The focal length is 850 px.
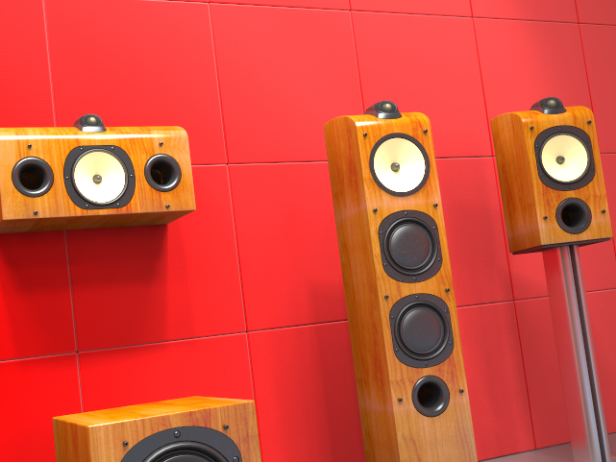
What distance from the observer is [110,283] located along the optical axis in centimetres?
230

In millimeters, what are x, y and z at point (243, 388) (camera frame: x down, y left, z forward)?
(454, 186, 2439)

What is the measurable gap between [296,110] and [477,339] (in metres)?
0.96

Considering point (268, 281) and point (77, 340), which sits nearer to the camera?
point (77, 340)

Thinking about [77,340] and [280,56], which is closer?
[77,340]

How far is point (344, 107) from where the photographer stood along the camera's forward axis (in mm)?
2748

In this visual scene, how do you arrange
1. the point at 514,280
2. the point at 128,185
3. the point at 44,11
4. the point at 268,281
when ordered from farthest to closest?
1. the point at 514,280
2. the point at 268,281
3. the point at 44,11
4. the point at 128,185

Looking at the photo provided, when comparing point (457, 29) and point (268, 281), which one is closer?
point (268, 281)

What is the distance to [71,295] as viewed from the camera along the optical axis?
2.25 m

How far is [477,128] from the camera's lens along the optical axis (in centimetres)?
299

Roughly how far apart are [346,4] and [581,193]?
3.23 ft

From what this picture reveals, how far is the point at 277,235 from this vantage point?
2.57 metres

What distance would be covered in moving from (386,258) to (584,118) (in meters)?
0.75

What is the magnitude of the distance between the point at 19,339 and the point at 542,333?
1759 mm

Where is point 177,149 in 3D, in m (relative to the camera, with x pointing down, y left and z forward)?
(-0.21, 0.34, 2.21)

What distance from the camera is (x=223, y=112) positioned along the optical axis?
2543 millimetres

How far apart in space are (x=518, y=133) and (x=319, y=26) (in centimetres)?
74

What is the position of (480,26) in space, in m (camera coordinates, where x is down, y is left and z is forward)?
(-0.72, -0.60, 3.07)

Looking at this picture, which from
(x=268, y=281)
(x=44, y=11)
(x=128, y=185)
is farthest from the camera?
(x=268, y=281)

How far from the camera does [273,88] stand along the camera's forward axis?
2.64 m

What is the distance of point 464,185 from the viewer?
2.93m

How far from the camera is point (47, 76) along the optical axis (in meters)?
2.30

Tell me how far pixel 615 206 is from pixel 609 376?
625 millimetres
